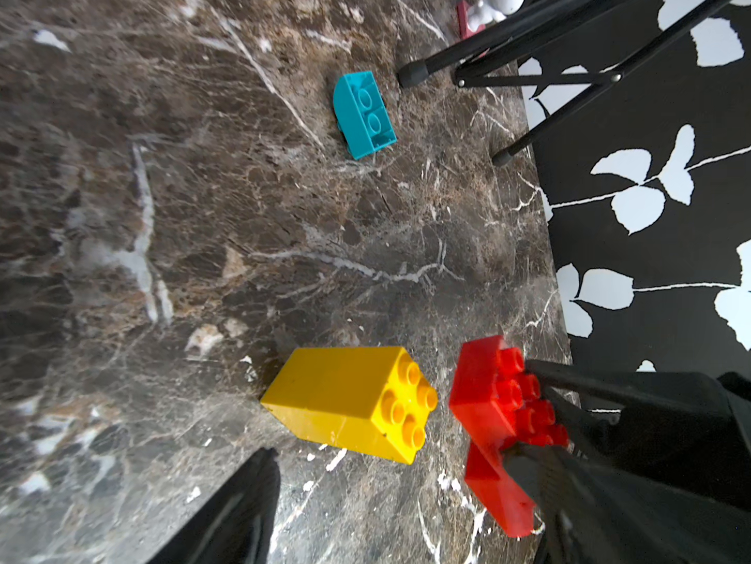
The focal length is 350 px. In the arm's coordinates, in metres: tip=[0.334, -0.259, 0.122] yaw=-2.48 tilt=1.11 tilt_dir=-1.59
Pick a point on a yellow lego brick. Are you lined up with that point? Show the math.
Yellow lego brick: pixel (356, 399)
Going straight down, the gripper lands at: (221, 430)
Error right in the picture ≈ 0.020 m
Error up in the picture ≈ 0.012 m
Picture right, in the arm's axes = (cos(yaw), sin(yaw)) = (cos(-2.48), sin(-2.48)) = (-0.789, -0.614)
Picture up, in the arm's axes = (-sin(yaw), cos(yaw)) = (0.614, -0.789)
Move = error right · picture right + error up · picture up = 0.020 · (-0.789, -0.614) + 0.012 · (0.614, -0.789) = (-0.008, -0.022) m
Target = tip + move = (0.334, -0.259) + (-0.008, -0.022) = (0.326, -0.281) m
Length of the move = √((-0.008)² + (-0.022)²) = 0.023 m
Lined up (within 0.02 m)? 0.023 ≥ 0.02, so no
